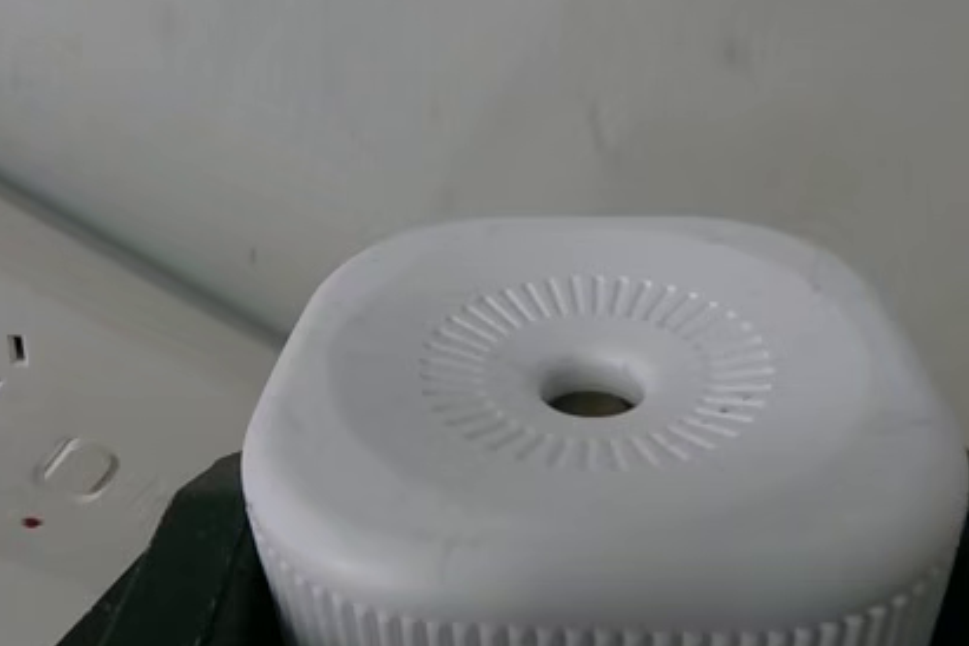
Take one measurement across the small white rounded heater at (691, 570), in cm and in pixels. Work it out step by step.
Physical size ~ 4.9 cm
Edge pixels: (267, 570), (946, 570)
Size in the image = 946 - 267 = 679 px
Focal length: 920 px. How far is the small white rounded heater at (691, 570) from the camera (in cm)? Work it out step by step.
Depth = focal length * physical size / size in the image = 920 * 4.9 / 679 = 6.6 cm
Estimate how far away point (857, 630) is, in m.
0.061
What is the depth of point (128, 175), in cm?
20.9
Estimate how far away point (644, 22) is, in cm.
18.7
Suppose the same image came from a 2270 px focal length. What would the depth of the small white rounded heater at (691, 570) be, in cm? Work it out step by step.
Depth = focal length * physical size / size in the image = 2270 * 4.9 / 679 = 16.4 cm
